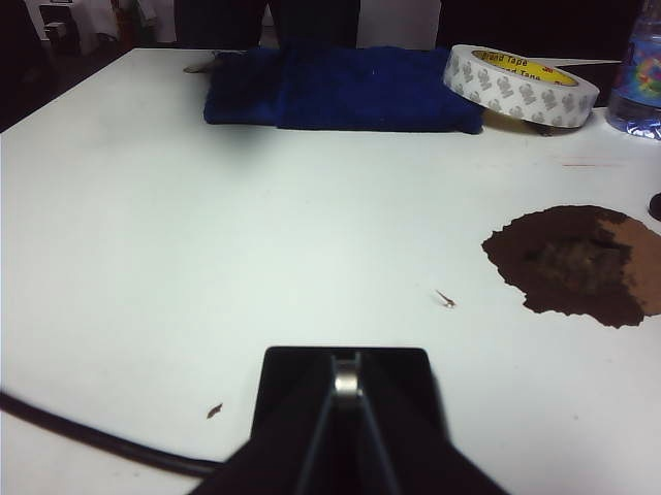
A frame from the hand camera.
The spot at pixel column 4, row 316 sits 18.9 cm from the camera.
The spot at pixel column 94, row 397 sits 15.7 cm from the camera.
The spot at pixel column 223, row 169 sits 28.2 cm from the camera.
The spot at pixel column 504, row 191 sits 27.8 cm from the camera.
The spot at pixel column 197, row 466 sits 14.0 cm from the camera.
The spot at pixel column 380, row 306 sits 19.9 cm from the camera.
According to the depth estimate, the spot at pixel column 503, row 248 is 23.7 cm from the camera.
